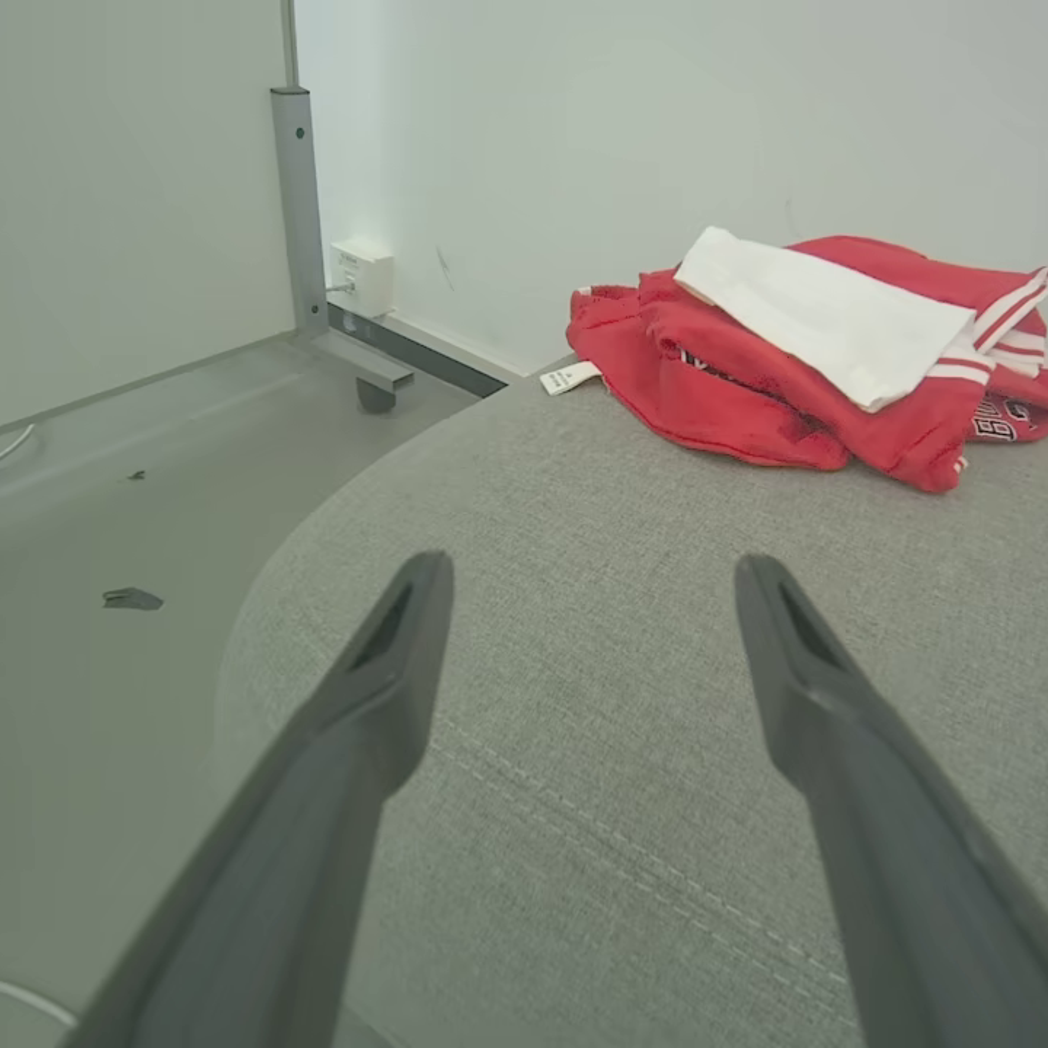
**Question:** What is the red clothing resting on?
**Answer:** A grey fabric-covered seat or cushion.

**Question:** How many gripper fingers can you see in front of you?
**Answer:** I can see two gripper fingers.

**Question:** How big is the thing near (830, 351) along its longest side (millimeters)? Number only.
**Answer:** 129

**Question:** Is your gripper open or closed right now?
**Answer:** My gripper is open, with its fingers spread apart.

